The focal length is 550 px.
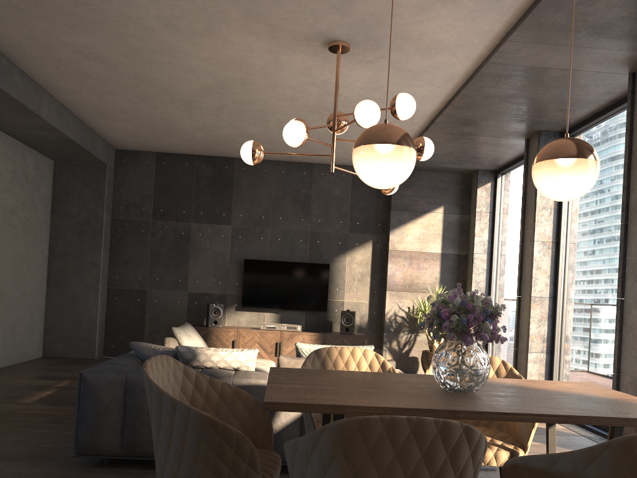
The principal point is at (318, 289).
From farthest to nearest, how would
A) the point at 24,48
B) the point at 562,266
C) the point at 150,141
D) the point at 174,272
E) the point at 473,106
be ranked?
the point at 174,272 → the point at 150,141 → the point at 562,266 → the point at 473,106 → the point at 24,48

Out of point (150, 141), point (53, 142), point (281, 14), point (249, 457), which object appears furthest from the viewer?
point (150, 141)

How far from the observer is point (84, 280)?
7.74 metres

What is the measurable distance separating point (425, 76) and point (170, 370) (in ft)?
12.2

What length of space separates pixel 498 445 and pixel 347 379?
836 mm

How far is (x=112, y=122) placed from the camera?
22.2 feet

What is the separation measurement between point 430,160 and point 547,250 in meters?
2.27

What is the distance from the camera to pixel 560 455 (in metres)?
1.39

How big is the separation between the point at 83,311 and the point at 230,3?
5.32 m

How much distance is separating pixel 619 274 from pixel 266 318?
16.4 feet

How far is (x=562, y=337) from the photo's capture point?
5.81 meters

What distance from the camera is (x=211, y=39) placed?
4.33 metres

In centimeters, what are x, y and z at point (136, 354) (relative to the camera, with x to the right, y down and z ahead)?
(-126, 45, 380)

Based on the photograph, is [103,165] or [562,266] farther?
[103,165]

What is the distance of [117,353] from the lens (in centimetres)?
805

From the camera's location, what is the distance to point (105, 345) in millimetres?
8041

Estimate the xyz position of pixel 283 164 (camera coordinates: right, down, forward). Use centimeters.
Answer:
(-53, -186, 821)

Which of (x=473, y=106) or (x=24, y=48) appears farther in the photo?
(x=473, y=106)

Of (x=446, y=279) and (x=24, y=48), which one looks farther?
(x=446, y=279)

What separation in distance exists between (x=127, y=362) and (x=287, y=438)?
116cm

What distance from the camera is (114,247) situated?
26.4ft

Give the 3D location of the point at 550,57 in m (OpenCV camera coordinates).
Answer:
(1.78, -1.77, 4.20)

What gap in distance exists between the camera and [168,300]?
8.10 m
